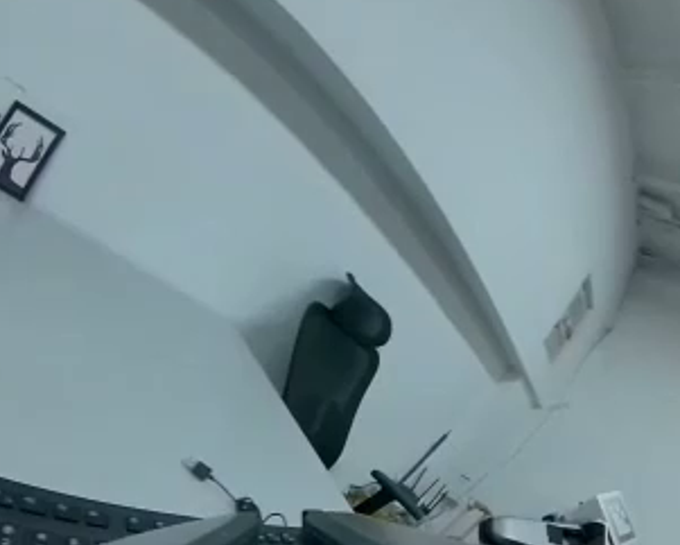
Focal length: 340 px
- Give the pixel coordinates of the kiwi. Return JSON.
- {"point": null}
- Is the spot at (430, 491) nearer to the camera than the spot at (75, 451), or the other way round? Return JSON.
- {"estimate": "spot at (75, 451)"}
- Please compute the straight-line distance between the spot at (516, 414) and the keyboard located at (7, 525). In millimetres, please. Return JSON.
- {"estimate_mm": 2653}
